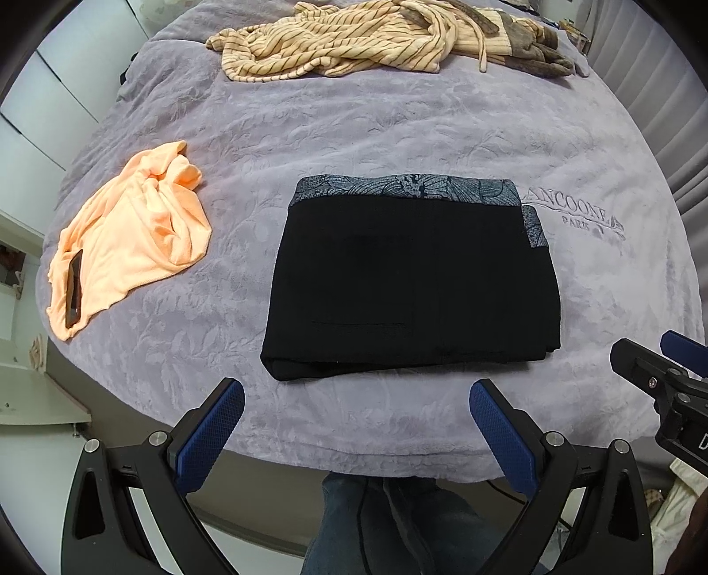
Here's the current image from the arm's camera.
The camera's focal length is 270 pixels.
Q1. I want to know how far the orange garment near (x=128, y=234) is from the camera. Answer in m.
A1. about 0.311 m

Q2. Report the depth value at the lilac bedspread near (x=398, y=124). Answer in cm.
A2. about 33.9 cm

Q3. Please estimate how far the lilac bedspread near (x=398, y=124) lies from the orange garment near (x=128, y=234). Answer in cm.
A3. about 45.1 cm

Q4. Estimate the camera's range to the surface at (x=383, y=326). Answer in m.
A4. about 0.237 m

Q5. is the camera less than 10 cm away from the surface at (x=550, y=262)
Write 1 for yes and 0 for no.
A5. 0

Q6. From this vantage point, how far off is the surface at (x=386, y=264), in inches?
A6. about 9.7 in

